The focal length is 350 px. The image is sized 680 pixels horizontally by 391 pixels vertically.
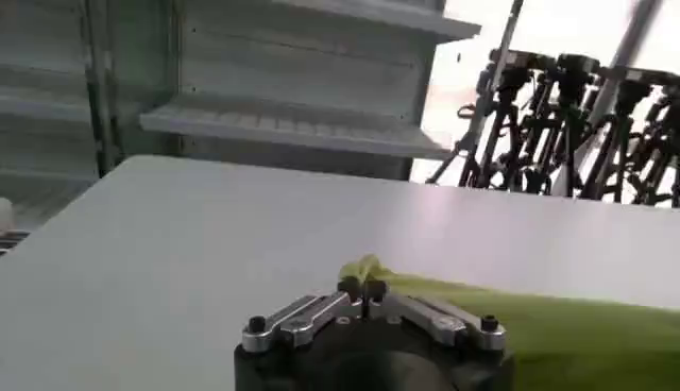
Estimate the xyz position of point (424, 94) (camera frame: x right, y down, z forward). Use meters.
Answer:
(0.328, -0.416, 1.376)

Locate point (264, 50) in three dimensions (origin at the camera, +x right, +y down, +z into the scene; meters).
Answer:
(-0.273, -0.530, 1.239)

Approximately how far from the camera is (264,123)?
1.058 metres

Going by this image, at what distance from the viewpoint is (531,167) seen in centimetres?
136.4

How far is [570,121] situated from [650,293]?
1144 millimetres

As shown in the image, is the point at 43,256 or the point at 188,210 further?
the point at 188,210

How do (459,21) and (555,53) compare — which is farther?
(555,53)

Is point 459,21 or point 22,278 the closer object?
point 22,278

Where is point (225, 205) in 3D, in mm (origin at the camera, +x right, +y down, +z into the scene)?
(-139, 7, 423)

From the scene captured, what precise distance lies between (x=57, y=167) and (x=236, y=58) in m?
0.766

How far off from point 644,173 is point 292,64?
1.544m

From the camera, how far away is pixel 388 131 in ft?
3.967

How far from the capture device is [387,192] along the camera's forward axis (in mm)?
539

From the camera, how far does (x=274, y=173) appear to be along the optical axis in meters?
0.539

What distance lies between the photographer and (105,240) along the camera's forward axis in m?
0.324

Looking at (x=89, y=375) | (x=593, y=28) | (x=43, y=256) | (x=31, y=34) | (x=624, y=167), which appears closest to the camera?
(x=89, y=375)

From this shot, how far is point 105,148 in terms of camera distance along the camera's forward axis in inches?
33.62

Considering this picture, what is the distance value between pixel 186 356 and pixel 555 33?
1.967m

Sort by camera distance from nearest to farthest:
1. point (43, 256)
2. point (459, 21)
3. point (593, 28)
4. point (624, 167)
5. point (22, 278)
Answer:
point (22, 278) < point (43, 256) < point (459, 21) < point (624, 167) < point (593, 28)

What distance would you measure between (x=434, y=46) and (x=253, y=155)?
80.4 cm

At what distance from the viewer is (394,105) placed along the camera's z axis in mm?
1393

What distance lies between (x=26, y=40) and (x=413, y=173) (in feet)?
4.769

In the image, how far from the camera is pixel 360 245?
388 mm
